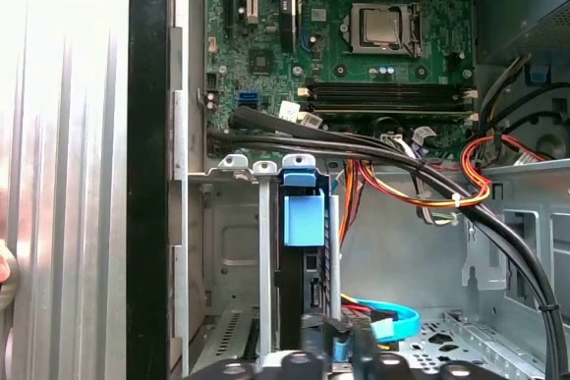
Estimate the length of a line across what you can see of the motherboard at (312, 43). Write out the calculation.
Actual size ≈ 24.2 cm
Endpoints: (207, 43), (472, 43)
Apparent size = 472 - 207 = 265 px
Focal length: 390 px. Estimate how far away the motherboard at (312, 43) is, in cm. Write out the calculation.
Depth = focal length * actual size / apparent size = 390 * 24.2 / 265 = 35.6 cm
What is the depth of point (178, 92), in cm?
18.9
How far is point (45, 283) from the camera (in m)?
0.34
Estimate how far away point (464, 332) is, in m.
0.31
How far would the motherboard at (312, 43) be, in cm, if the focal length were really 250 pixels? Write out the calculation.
Depth = focal length * actual size / apparent size = 250 * 24.2 / 265 = 22.8 cm
